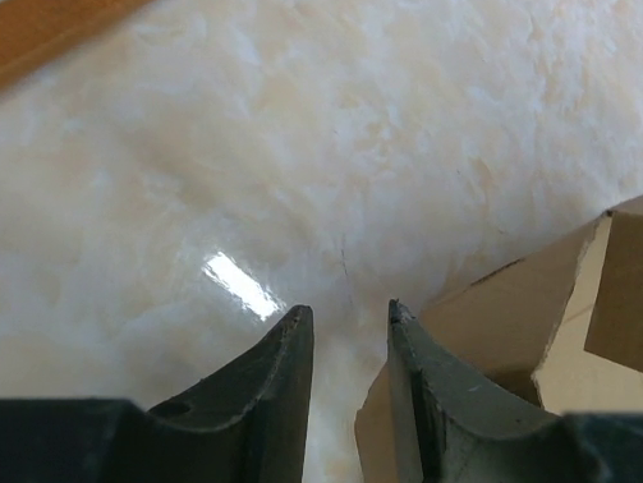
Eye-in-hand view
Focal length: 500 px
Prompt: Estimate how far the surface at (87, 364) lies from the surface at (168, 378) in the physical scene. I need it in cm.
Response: About 2.7 cm.

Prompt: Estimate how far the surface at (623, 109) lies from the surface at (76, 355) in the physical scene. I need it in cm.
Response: About 41.5 cm.

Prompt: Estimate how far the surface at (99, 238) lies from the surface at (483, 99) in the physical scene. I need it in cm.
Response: About 23.5 cm.

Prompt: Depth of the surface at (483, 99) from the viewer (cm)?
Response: About 30.5 cm.

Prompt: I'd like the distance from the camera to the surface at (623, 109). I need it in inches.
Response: About 15.2 in.

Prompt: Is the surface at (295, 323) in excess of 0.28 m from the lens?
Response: No.

